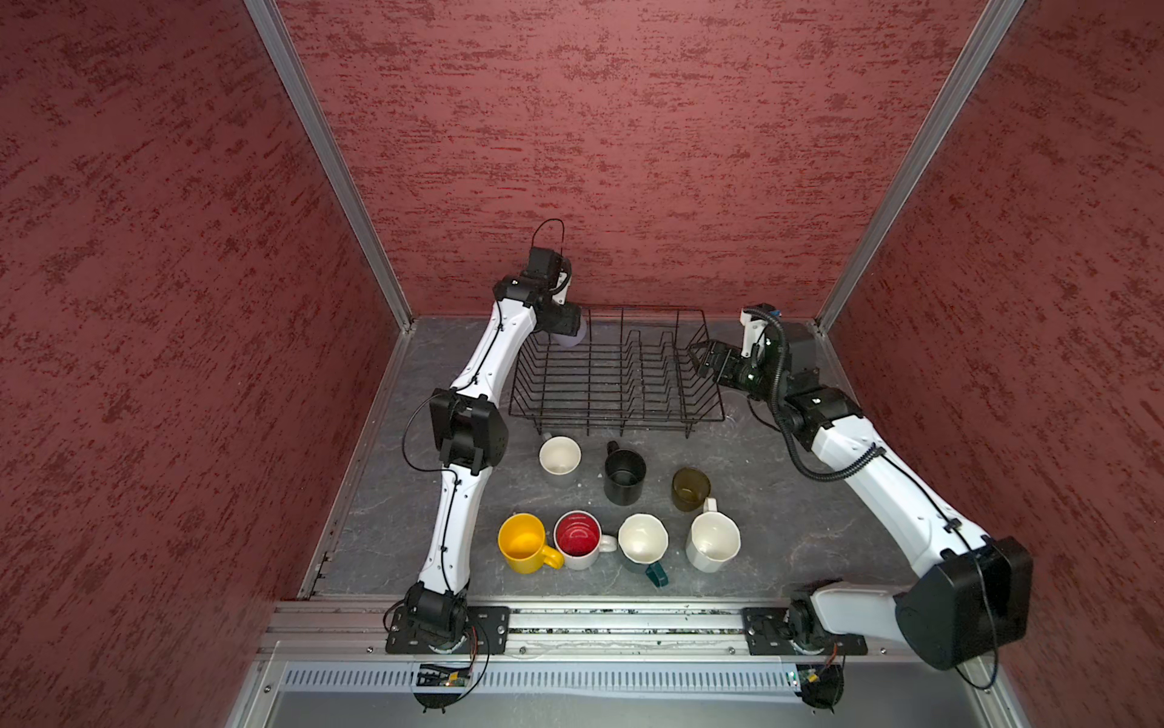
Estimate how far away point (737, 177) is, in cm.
95.0
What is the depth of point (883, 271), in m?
1.040
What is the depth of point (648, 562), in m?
0.728
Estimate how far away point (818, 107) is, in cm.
84.2
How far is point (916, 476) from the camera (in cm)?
48.1
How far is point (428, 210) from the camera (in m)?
1.014
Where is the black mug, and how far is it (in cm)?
(624, 470), 91.3 cm
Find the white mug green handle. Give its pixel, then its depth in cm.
(644, 538), 82.5 cm
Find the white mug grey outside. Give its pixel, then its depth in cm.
(558, 454), 90.9 cm
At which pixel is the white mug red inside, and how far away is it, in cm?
(579, 536), 85.6 cm
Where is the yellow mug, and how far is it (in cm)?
(522, 537), 84.0 cm
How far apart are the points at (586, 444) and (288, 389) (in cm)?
58.8
